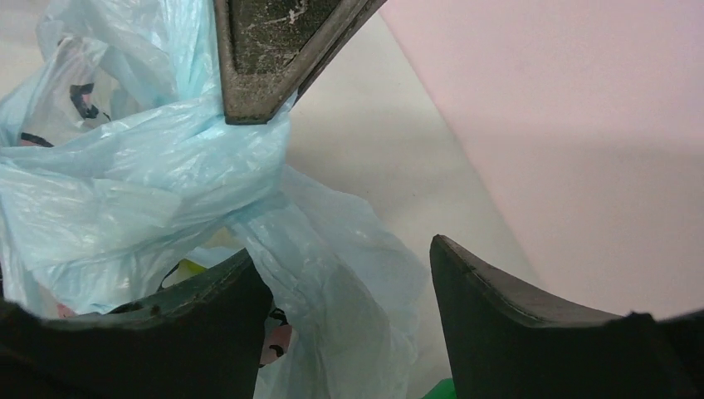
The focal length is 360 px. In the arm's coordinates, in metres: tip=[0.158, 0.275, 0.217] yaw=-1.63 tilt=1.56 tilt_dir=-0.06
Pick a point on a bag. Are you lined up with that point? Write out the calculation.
Bag: at (133, 174)
Where the gripper would land, going straight down: (203, 354)
Error right in the picture ~ -0.081 m
Error up in the picture ~ -0.016 m, ignoring height (the point only appears above the landing spot because of the viewpoint)
Picture right, in the arm's axes = (cos(yaw), sin(yaw)) = (cos(-1.63), sin(-1.63)) = (-0.059, -0.998)
Picture up, in the arm's axes = (-sin(yaw), cos(yaw)) = (0.998, -0.059)
Move = error right * picture right + error up * picture up = -0.081 * (-0.059, -0.998) + (-0.016) * (0.998, -0.059) = (-0.011, 0.082) m
Target = tip + move = (0.158, 0.275) + (-0.011, 0.082) = (0.147, 0.357) m
Distance to move = sqrt((-0.011)**2 + 0.082**2) = 0.083 m
Lined up (within 0.02 m)? 0.083 >= 0.02, so no
